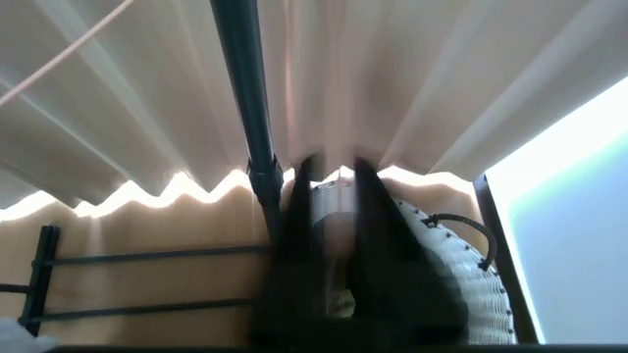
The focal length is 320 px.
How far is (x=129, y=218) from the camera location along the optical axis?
3.245 ft

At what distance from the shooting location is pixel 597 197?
0.753 meters

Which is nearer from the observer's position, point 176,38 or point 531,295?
point 176,38

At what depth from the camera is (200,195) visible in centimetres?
103.9

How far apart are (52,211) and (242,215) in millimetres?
575

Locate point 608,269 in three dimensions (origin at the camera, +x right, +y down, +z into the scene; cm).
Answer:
(71.9, 22.2, 76.0)

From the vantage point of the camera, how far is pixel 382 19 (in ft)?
2.052

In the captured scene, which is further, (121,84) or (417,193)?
(417,193)

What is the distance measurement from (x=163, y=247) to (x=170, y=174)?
0.754 ft

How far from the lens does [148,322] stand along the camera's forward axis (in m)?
0.901

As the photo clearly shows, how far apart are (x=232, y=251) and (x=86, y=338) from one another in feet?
1.476

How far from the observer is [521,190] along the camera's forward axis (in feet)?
3.113

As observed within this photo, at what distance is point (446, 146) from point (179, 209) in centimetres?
86.2

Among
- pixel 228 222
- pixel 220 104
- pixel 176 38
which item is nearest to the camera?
pixel 176 38

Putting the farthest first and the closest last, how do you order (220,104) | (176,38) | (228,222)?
(228,222)
(220,104)
(176,38)

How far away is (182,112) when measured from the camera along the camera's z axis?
0.747 metres

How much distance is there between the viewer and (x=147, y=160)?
89.8 cm

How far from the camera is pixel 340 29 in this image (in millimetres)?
632

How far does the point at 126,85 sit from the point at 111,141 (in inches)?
8.22

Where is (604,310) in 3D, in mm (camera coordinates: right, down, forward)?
(734, 332, 787)

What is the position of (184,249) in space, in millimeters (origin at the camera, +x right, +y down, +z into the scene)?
(-386, 221, 976)

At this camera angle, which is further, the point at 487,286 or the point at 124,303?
the point at 124,303

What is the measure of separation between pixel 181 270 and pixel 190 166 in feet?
1.031
